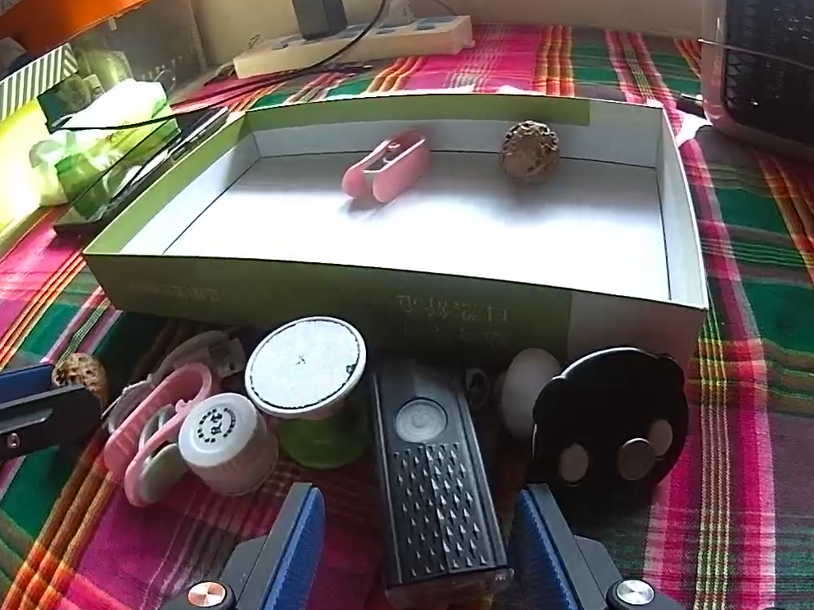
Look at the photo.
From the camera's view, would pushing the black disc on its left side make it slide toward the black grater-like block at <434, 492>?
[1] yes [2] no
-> [2]
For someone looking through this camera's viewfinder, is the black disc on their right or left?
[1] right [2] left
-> [1]
